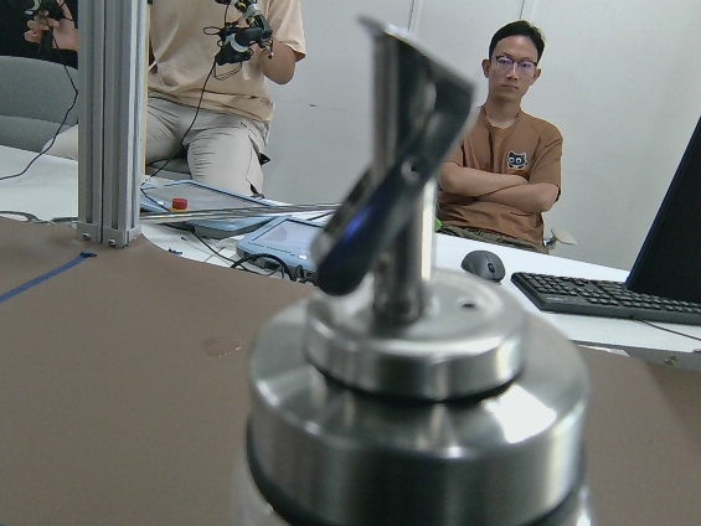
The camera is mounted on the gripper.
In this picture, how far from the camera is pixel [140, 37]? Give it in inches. 23.3 inches
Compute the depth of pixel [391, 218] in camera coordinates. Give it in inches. 6.3 inches
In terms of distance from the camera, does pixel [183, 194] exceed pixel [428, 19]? No
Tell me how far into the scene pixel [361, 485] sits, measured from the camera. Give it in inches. 6.2 inches
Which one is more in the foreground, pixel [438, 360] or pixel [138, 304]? Pixel [438, 360]
